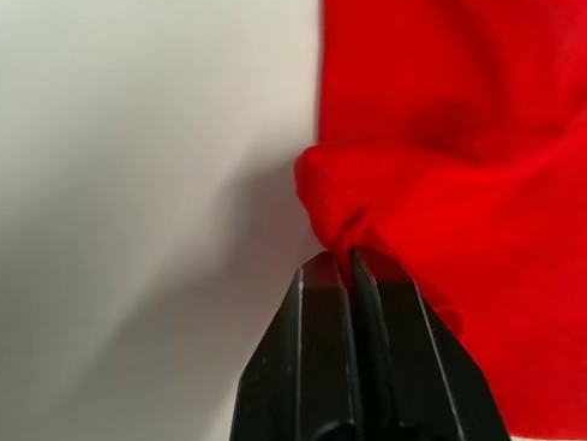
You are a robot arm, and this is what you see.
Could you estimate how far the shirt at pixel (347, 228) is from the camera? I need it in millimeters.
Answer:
94 mm
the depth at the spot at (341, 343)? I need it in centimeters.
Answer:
6.5 cm
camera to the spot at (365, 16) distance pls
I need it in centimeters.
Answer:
13.7 cm
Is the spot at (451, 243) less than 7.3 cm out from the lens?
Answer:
No
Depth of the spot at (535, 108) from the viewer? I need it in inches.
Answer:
5.2 in
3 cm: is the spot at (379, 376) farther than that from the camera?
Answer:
Yes
